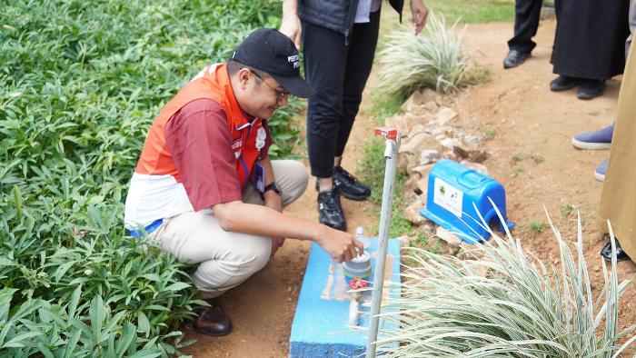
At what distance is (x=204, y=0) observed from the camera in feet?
19.1

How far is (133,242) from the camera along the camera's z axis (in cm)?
259

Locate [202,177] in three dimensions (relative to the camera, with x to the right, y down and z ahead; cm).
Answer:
(-42, 0, 238)

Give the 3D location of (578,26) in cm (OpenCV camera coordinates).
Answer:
(158, -92, 396)

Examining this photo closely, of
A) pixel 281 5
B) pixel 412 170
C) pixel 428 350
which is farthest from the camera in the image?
pixel 281 5

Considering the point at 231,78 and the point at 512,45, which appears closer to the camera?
the point at 231,78

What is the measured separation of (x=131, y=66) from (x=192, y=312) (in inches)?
92.3

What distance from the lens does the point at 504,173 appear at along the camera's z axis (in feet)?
12.0

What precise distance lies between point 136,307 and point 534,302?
1422mm

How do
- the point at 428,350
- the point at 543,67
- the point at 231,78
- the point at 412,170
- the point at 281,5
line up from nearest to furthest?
the point at 428,350 → the point at 231,78 → the point at 412,170 → the point at 543,67 → the point at 281,5

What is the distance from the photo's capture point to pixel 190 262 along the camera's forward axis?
264cm

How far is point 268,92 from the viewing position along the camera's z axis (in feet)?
8.13

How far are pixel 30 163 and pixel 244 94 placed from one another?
58.5 inches

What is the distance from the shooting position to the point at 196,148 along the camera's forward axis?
2365 millimetres

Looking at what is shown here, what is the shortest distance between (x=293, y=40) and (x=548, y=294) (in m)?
1.54

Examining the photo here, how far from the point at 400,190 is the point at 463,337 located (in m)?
1.84

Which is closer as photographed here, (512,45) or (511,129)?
(511,129)

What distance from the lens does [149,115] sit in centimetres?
376

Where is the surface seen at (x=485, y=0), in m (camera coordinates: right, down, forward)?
(1.93, -2.05, 7.50)

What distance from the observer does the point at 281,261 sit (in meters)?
3.26

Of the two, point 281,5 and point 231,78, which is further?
point 281,5

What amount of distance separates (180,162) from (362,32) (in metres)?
1.23

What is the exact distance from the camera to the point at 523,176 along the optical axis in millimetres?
3559
